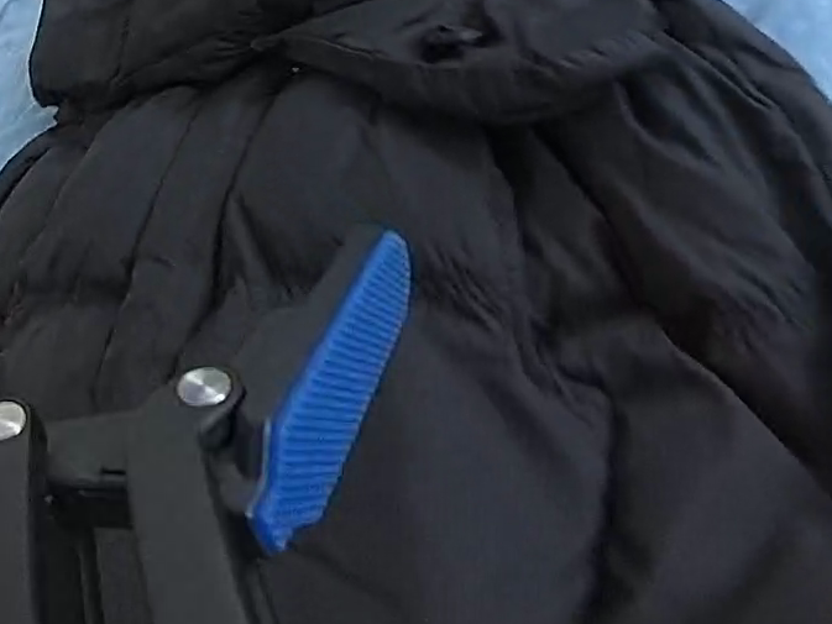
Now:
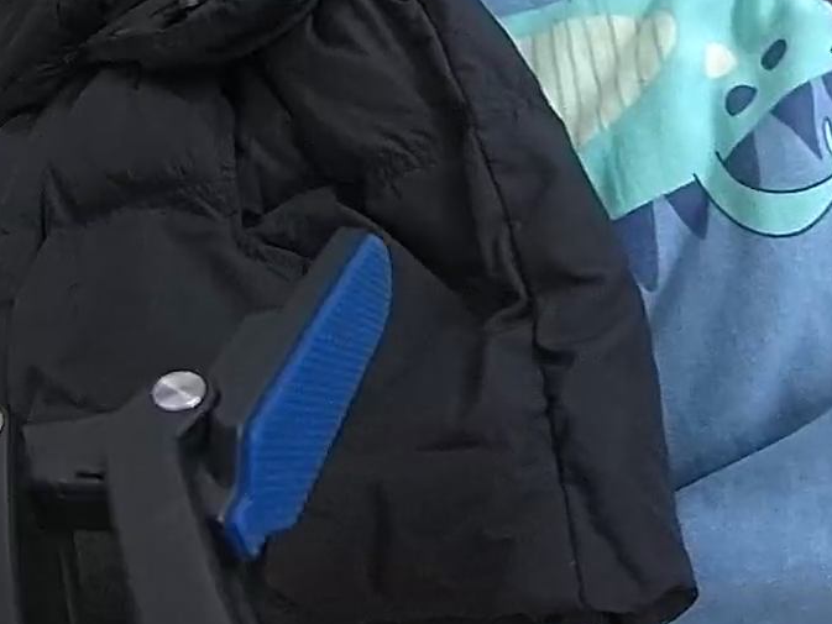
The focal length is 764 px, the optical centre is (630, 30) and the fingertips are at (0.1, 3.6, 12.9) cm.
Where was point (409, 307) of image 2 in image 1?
[755, 483]
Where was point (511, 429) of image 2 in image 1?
out of view
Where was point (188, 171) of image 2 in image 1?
[461, 264]
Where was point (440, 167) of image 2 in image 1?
[812, 331]
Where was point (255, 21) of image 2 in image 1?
[572, 92]
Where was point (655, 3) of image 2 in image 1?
out of view
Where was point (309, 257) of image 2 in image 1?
[618, 400]
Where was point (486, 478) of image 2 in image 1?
out of view
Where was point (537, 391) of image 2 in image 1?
out of view
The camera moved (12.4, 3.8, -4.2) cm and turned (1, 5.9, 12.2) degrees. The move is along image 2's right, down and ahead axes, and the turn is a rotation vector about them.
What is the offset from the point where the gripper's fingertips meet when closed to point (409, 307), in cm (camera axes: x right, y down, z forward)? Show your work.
Match in image 1: (755, 483)
Lens distortion: too large to triangulate
Depth by eye ≈ 23.9 cm
Right of the camera ≈ -7.5 cm
Down from the camera ≈ 9.4 cm
From the fingertips = (right, down, depth) − fingertips = (-7.5, 9.4, 23.9) − (0.1, 3.6, 12.9) = (-7.6, 5.8, 11.0) cm
Between the fingers? no
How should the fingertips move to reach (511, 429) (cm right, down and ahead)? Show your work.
Match in image 1: out of view, so can't triangulate
Depth by eye ≈ 17.4 cm
Right of the camera ≈ -3.0 cm
Down from the camera ≈ 10.2 cm
From the fingertips = (right, down, depth) − fingertips = (-3.0, 10.2, 17.4) − (0.1, 3.6, 12.9) = (-3.1, 6.6, 4.5) cm
Between the fingers? no
